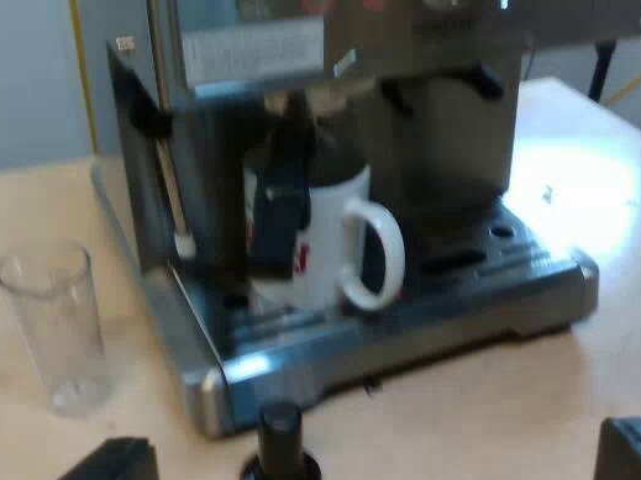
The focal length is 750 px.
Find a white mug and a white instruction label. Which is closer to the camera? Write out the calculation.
White mug: pixel (327, 256), depth ≈ 47.8 cm
White instruction label: pixel (282, 48), depth ≈ 35.8 cm
Depths: 35.8 < 47.8
Closer to the camera: white instruction label
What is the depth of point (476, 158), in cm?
60.8
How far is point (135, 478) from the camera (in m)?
0.11
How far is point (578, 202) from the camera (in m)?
0.74
